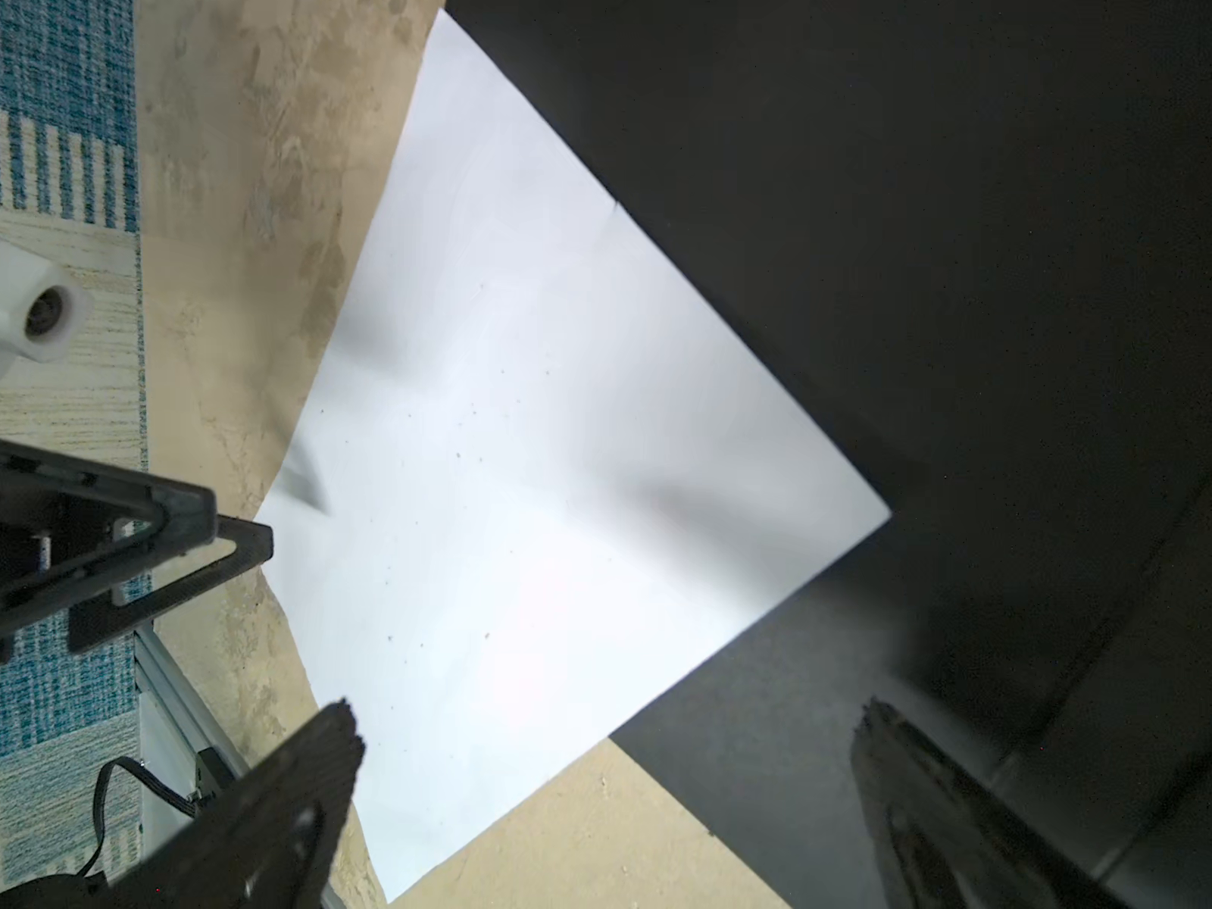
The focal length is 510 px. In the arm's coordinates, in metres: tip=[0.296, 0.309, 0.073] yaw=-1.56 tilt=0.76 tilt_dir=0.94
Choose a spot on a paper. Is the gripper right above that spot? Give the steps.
Paper: pixel (557, 494)
Going straight down, the gripper lands at: (719, 647)
Error right in the picture ≈ -0.055 m
Error up in the picture ≈ 0.035 m
Picture right, in the arm's axes = (cos(yaw), sin(yaw)) = (cos(-1.56), sin(-1.56)) = (0.011, -1.000)
Picture up, in the arm's axes = (-sin(yaw), cos(yaw)) = (1.000, 0.011)
Move = error right × picture right + error up × picture up = -0.055 × (0.011, -1.000) + 0.035 × (1.000, 0.011) = (0.034, 0.055) m
Target = tip + move = (0.296, 0.309) + (0.034, 0.055) = (0.330, 0.364) m
Distance to move = √(0.034² + 0.055²) = 0.065 m
Lined up (within 0.02 m)? 0.065 ≥ 0.02, so no
